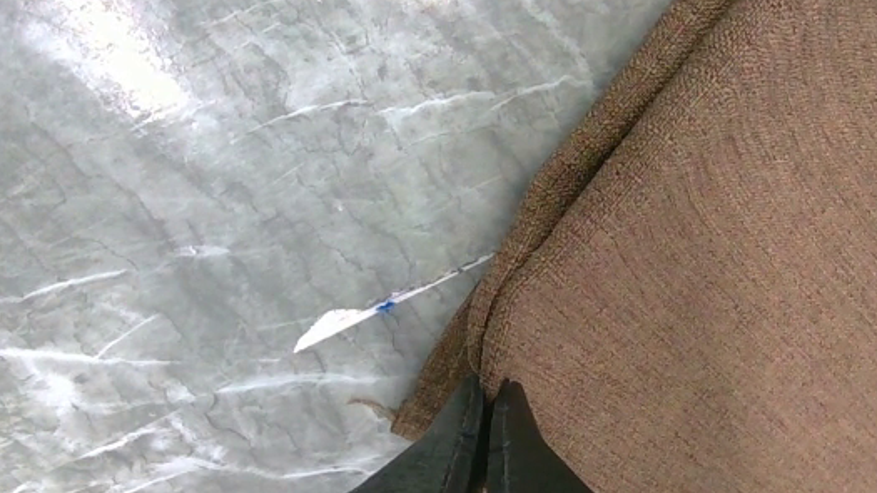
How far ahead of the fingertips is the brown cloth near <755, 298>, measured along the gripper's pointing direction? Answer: That'd be 0.043 meters.
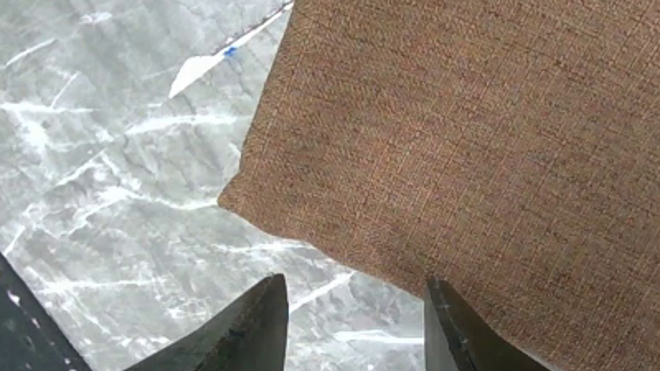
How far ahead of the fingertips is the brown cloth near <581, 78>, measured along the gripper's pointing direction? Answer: That'd be 0.052 meters.
